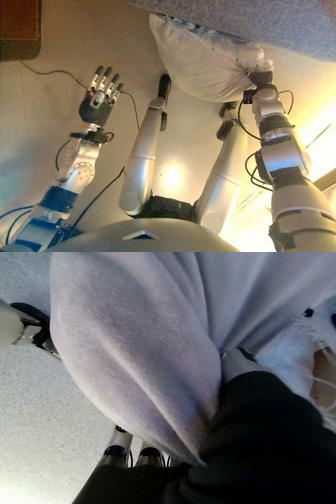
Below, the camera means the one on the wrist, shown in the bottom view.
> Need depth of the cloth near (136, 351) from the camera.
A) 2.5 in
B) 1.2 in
A
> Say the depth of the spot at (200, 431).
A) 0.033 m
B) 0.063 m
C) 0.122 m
B
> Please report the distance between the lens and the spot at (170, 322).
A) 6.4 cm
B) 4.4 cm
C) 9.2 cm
A
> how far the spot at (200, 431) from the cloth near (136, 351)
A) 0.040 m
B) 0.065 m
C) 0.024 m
A
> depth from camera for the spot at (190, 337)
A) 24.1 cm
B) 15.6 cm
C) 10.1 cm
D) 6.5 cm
D
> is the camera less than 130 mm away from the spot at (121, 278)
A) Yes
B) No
A
